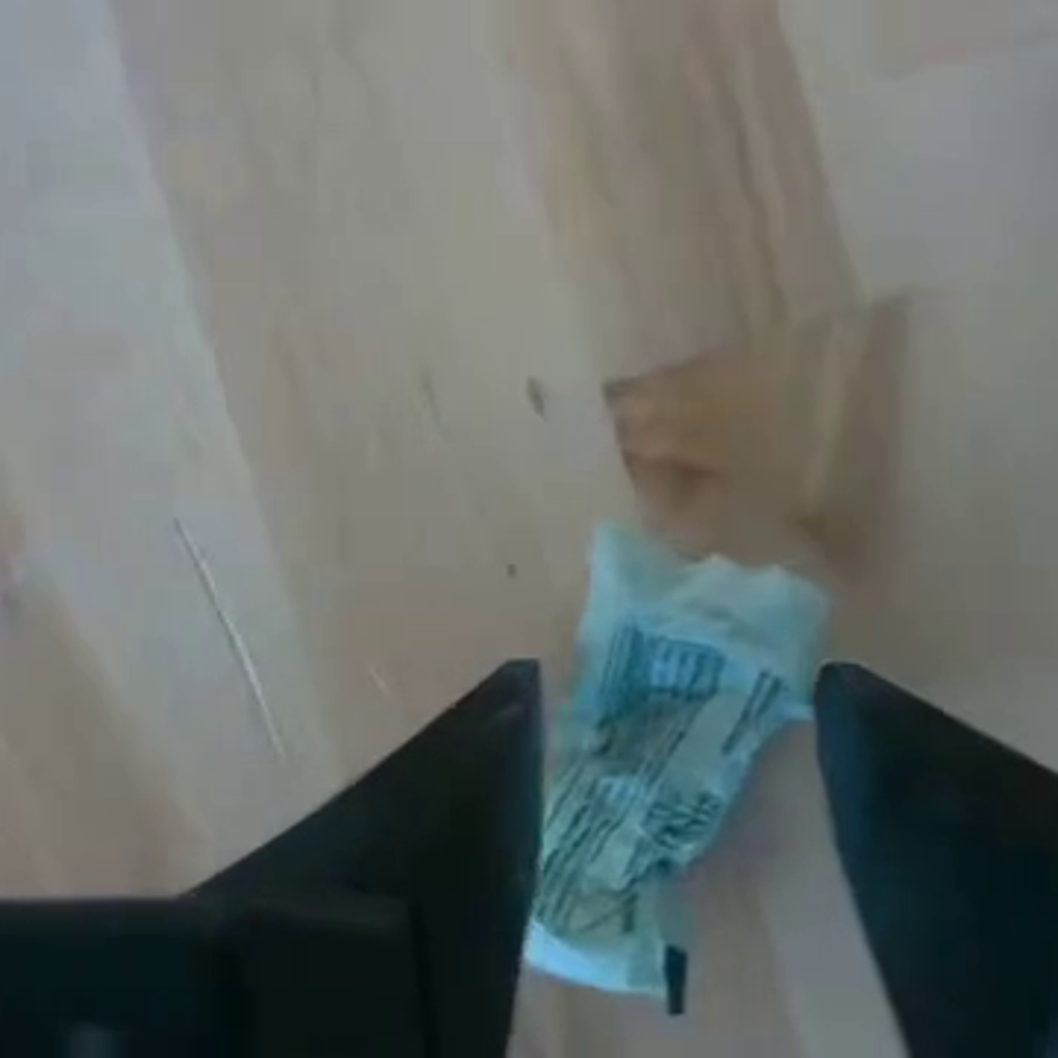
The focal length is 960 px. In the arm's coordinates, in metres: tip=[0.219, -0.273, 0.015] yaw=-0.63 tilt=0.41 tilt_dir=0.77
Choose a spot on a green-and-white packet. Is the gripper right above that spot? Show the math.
Green-and-white packet: pixel (665, 750)
Spot straight below the gripper: (687, 704)
Offset right in the image ≈ -0.003 m
Offset up in the image ≈ -0.005 m
Image right, in the arm's axes = (cos(yaw), sin(yaw)) = (cos(-0.63), sin(-0.63)) = (0.808, -0.589)
Image up, in the arm's axes = (-sin(yaw), cos(yaw)) = (0.589, 0.808)
Move = offset right × image right + offset up × image up = -0.003 × (0.808, -0.589) + (-0.005) × (0.589, 0.808) = (-0.005, -0.002) m
Goal = tip + move = (0.219, -0.273) + (-0.005, -0.002) = (0.214, -0.275) m
Distance to move = √((-0.005)² + (-0.002)²) = 0.005 m
Lined up (within 0.02 m)? 0.005 < 0.02, so yes
